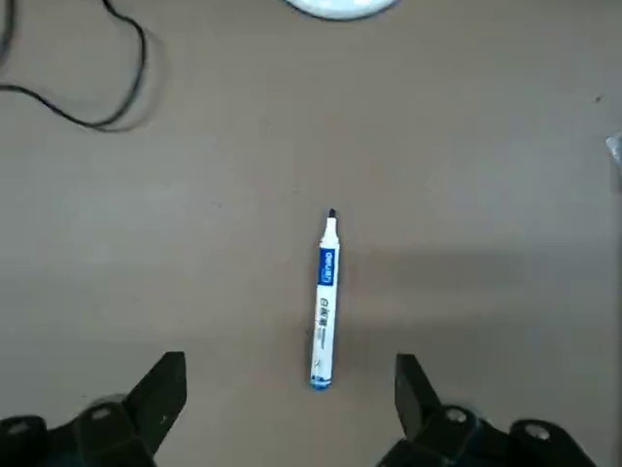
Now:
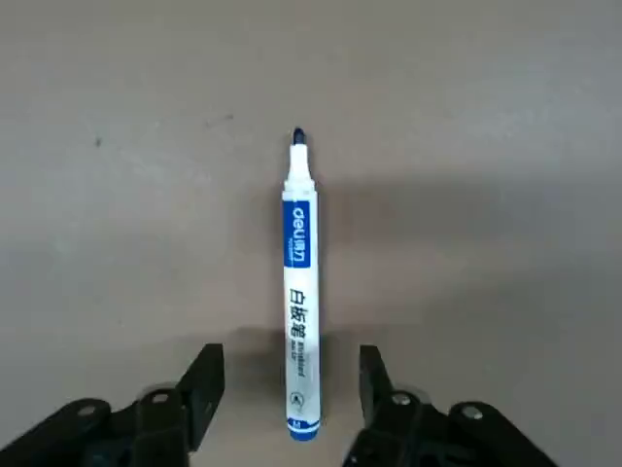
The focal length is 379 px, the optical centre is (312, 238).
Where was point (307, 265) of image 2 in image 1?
[331, 285]
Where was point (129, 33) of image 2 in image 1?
[242, 151]
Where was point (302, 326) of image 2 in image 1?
[325, 320]
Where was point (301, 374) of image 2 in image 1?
[322, 348]
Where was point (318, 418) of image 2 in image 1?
[330, 377]
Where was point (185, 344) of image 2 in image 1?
[252, 325]
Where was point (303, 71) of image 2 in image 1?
[334, 178]
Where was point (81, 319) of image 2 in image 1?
[194, 306]
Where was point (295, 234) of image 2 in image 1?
[326, 267]
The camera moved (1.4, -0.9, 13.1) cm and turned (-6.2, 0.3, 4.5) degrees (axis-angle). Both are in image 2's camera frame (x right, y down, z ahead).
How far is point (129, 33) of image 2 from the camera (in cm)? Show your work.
Same point in image 1: (242, 151)
Lens distortion: small
With the camera's turn undone = (242, 151) rotated by (6.2, -0.3, -4.5) degrees = (229, 113)
Parallax in x = 229 − 129 = 100 px
Pixels from centre = 229 − 312 = -83 px
Depth = (focal length × move right − pixels from centre × move ahead) ÷ parallax = (379 × 1.4 − (-83) × 13.1) ÷ 100 = (530.6 − (-1087.3)) ÷ 100 = 1617.9 ÷ 100 = 16.2 cm
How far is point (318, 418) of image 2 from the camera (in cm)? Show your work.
Same point in image 1: (330, 377)
Lens distortion: small
With the camera's turn undone = (330, 377) rotated by (6.2, -0.3, -4.5) degrees = (336, 330)
Parallax in y = 330 − 418 = -88 px
Pixels from centre = 330 − 238 = 92 px
Depth = (focal length × move down − pixels from centre × move ahead) ÷ parallax = (379 × (-0.9) − 92 × 13.1) ÷ (-88) = (-341.1 − 1205.2) ÷ (-88) = -1546.3 ÷ (-88) = 17.6 cm
